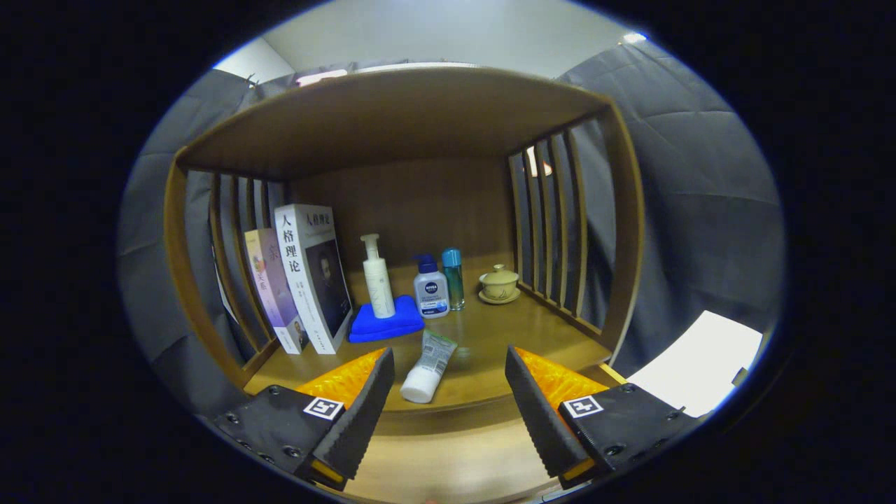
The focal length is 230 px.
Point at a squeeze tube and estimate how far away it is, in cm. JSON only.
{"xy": [428, 367], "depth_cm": 22.9}
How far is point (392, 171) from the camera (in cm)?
47.4
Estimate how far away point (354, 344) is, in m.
0.332
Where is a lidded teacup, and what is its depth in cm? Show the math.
Location: (499, 283)
Endpoints: (480, 284), (516, 284)
Size in the image = 516 - 480 = 36 px
Real size: about 7.6 cm
Distance = focal length * real size / size in the image = 230 * 7.6 / 36 = 48.6 cm
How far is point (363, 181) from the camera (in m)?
0.463
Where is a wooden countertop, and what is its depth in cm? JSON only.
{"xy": [490, 336], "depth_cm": 34.6}
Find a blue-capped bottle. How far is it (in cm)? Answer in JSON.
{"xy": [430, 287], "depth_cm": 40.8}
